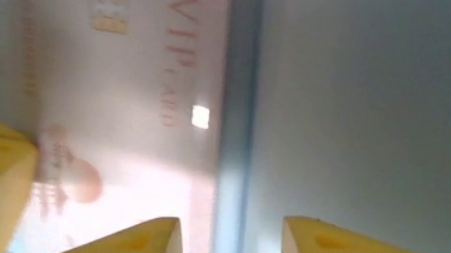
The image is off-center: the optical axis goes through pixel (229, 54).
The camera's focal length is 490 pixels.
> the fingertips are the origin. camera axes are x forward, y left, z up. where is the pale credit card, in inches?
[0.7, 1.0, 1.5]
